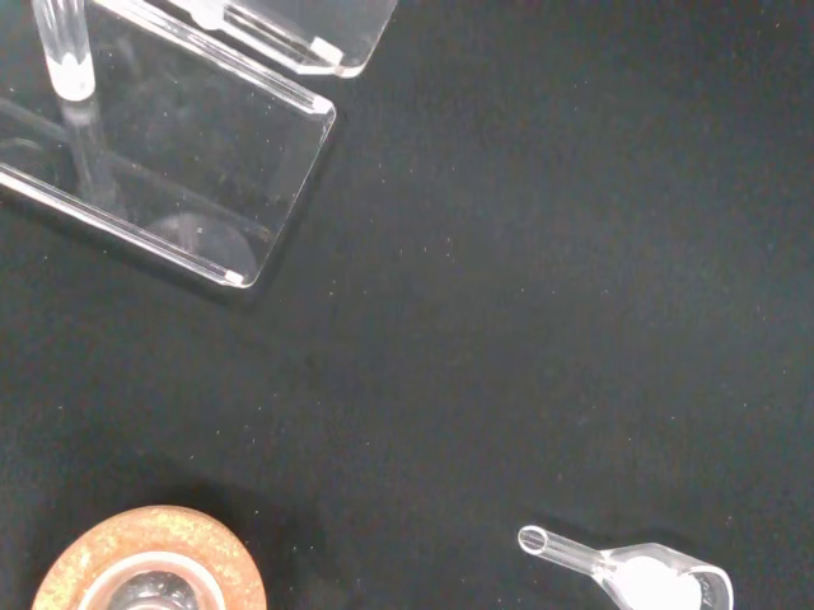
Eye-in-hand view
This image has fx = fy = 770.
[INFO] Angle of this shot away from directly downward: 20 deg
